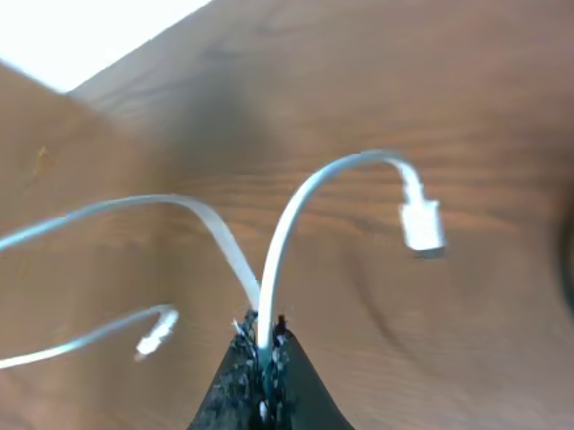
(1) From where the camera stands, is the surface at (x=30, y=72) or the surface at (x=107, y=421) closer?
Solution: surface at (x=107, y=421)
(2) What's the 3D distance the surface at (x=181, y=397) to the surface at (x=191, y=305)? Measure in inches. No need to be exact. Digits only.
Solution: 3
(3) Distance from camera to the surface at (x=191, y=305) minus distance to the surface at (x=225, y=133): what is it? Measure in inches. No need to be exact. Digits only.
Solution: -2
